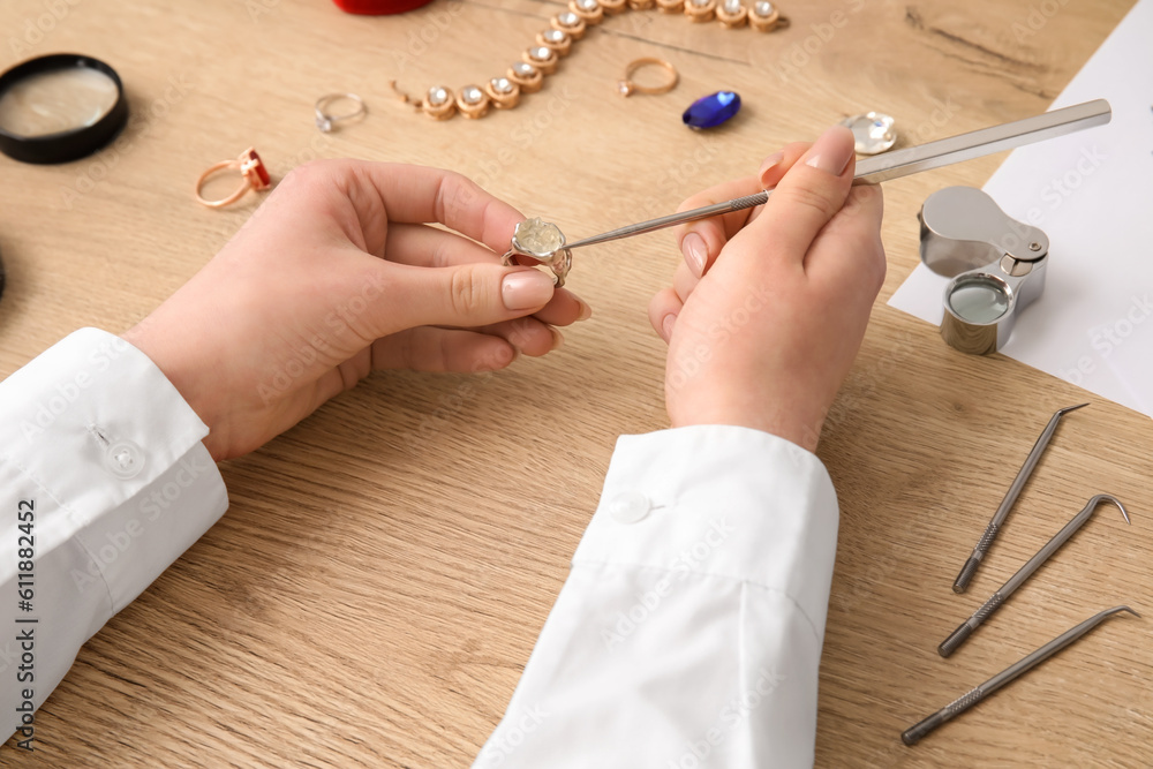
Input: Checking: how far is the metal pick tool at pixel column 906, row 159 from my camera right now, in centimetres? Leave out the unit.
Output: 46.6
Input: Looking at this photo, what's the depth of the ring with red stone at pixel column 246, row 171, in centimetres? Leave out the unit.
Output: 54.9
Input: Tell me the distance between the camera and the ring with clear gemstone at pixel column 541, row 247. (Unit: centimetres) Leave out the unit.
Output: 48.1
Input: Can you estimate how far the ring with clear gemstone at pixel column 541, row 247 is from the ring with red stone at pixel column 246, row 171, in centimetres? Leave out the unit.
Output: 14.5
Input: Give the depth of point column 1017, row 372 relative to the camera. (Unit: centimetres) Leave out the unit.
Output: 47.2
